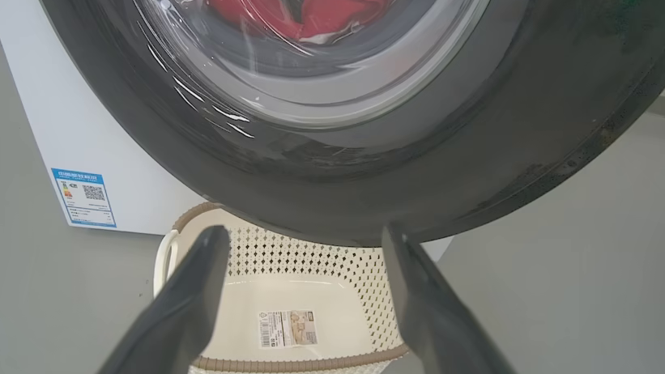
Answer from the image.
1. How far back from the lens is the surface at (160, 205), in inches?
From where the picture was taken, the surface at (160, 205) is about 21.3 in away.
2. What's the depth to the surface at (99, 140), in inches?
Along the camera's viewing axis, the surface at (99, 140) is 18.1 in out.
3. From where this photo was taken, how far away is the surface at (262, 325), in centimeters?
Relative to the camera, the surface at (262, 325) sits at a depth of 52.4 cm.
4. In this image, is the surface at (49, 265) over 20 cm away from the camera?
Yes
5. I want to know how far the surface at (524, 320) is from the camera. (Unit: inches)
The camera sees the surface at (524, 320) at a depth of 24.4 in.
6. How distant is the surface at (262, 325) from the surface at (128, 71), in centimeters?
Between the surface at (128, 71) and the surface at (262, 325), the distance is 35.0 cm.
